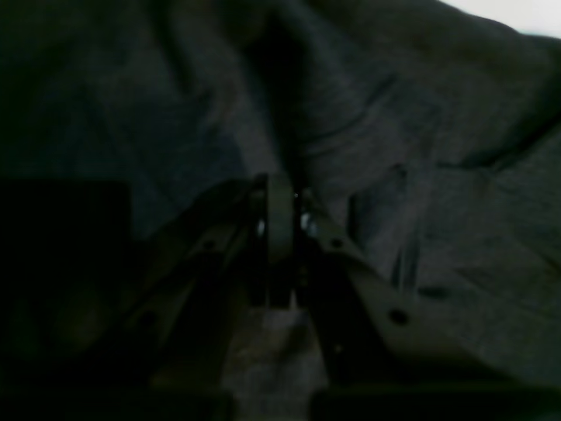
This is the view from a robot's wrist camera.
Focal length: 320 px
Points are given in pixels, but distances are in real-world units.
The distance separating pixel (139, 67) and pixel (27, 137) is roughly 5 centimeters.
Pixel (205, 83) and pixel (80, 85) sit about 4 centimeters from each other.
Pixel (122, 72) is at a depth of 12 centimeters.
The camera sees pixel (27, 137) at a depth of 11 centimeters.
